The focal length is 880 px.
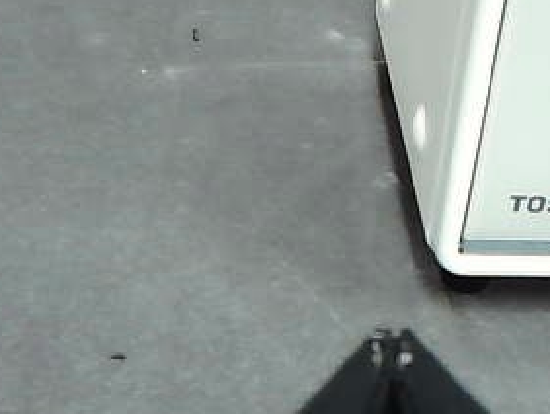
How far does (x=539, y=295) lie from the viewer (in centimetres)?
31.5

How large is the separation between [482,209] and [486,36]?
59mm

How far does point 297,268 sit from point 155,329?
2.22 inches

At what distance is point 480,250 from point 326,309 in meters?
0.059

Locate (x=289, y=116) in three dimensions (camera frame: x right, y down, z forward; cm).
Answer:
(0.7, -4.2, 41.4)

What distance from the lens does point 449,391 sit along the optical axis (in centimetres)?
10.6

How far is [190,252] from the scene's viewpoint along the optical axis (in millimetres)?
330

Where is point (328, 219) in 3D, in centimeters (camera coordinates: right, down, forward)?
(2.1, 0.5, 34.8)

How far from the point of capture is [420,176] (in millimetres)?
312

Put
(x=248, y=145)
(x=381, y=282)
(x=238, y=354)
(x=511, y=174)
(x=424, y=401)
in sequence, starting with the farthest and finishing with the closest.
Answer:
(x=248, y=145)
(x=381, y=282)
(x=238, y=354)
(x=511, y=174)
(x=424, y=401)

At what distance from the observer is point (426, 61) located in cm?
30.5

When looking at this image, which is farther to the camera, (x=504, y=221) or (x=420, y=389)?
(x=504, y=221)

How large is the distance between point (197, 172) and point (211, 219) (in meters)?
0.033

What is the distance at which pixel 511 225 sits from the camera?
0.276 m

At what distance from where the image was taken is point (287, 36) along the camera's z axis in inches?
19.10

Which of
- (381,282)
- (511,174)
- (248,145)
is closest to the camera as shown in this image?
(511,174)

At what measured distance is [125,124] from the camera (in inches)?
15.88

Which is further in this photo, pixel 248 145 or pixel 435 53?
pixel 248 145

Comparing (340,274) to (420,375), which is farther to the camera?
(340,274)

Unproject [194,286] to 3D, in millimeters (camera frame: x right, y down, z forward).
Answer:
(-28, 27, 315)

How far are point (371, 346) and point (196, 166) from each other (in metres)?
0.261

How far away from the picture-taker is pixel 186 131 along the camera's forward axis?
0.399 meters
